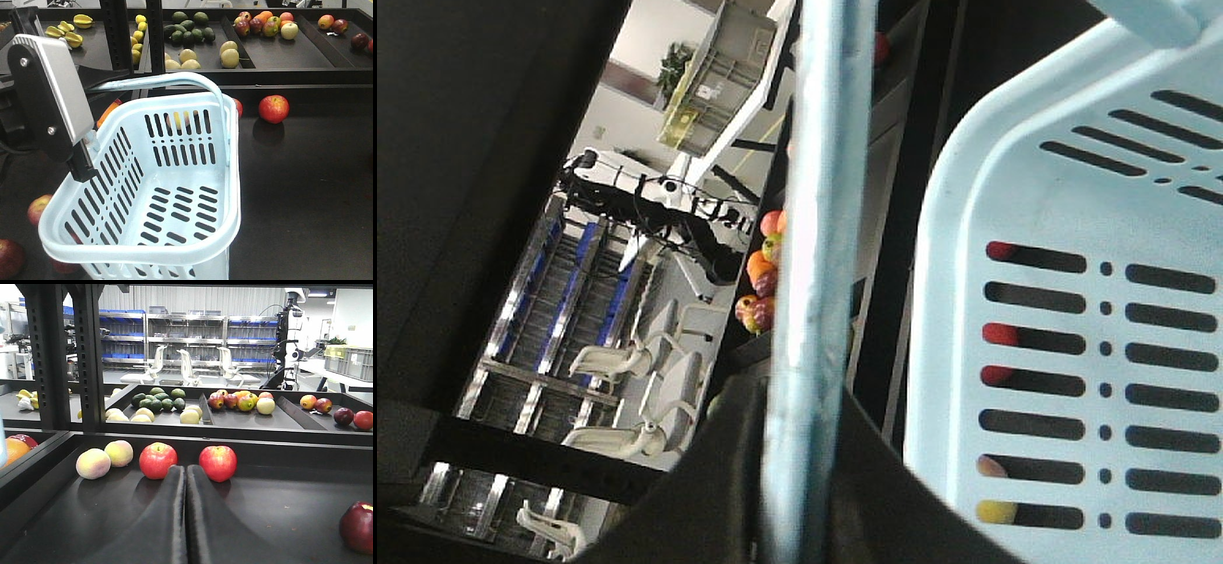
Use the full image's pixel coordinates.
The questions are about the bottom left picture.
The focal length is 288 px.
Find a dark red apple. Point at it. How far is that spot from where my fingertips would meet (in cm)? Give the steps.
Where the fingertips would meet: pixel (185, 486), depth ≈ 12.0 cm
Dark red apple: pixel (357, 526), depth ≈ 48.3 cm
Forward = object depth − fingertip depth = 48.3 − 12.0 = 36.3 cm
Right of the fingertips ≈ 28.7 cm
Down from the fingertips ≈ 15.6 cm
Straight-line distance = √(forward² + right² + down²) = √(36.3² + 28.7² + 15.6²) = 48.8 cm
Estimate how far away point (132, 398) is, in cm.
147.3
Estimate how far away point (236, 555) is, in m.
0.061
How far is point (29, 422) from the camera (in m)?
0.978
